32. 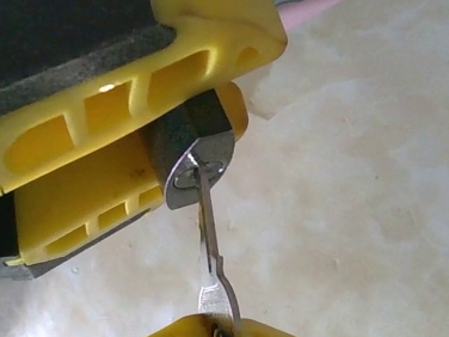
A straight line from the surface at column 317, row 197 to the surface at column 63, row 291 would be 15.7 cm long.
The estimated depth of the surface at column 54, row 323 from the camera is 24.3 cm.
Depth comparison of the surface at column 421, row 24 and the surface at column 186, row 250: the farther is the surface at column 186, row 250.
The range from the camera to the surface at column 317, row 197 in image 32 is 14.2 cm.
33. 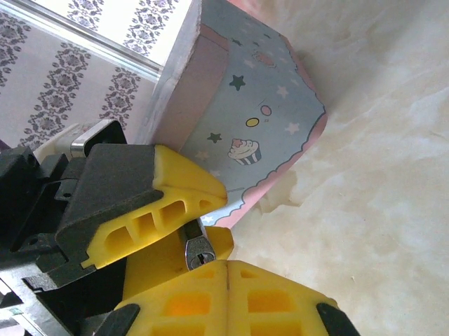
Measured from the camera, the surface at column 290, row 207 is 17.0 cm away.
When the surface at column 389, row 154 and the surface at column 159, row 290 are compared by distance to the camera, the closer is the surface at column 159, row 290.
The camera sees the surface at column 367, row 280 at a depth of 11.8 cm.
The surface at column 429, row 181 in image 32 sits 12.0 cm from the camera.
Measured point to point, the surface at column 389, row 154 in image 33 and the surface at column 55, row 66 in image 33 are 77.0 cm apart.
